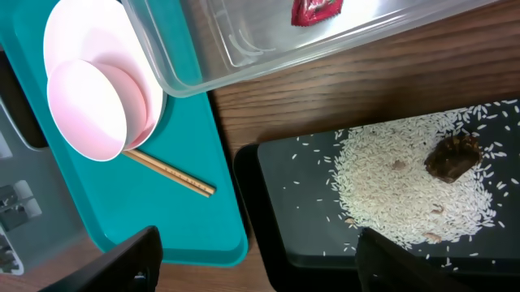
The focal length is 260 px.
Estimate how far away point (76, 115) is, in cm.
34.3
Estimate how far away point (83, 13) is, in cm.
30.2
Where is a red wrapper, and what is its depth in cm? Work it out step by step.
Position in the image: (313, 11)
Edges: (292, 12), (339, 12)
Apparent size = 339 - 292 = 47 px
True size ≈ 3.9 cm
Distance = focal length * true size / apparent size = 260 * 3.9 / 47 = 21.6 cm
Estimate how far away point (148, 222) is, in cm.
40.2
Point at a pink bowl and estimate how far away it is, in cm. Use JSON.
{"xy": [96, 101], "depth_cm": 34.5}
